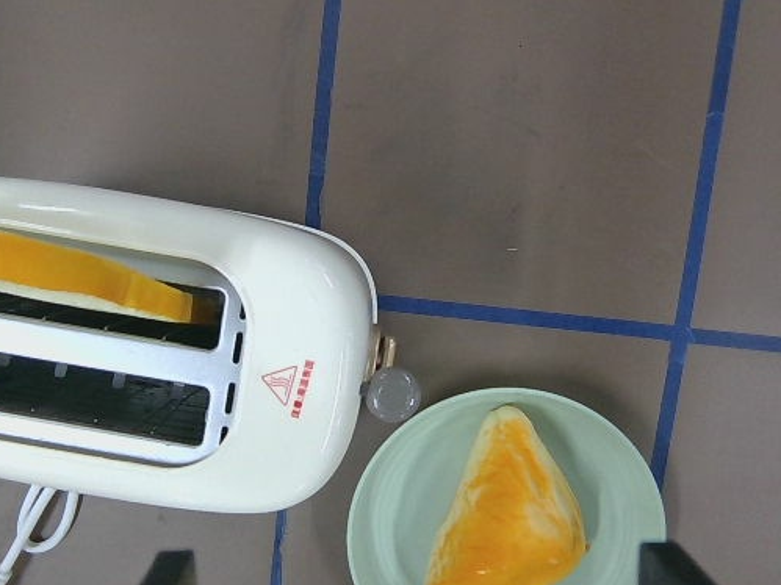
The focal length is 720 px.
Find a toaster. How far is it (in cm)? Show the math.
Position in the image: (224, 415)
Endpoints: (91, 493), (144, 196)
Size in the image = √((144 - 91)² + (493 - 196)²) = 302 px
True size ≈ 12.9 cm
Depth = focal length × true size / size in the image = 720 × 12.9 / 302 = 30.8 cm
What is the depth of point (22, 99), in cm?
45.3
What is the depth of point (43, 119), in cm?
45.4
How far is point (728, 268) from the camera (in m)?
0.452
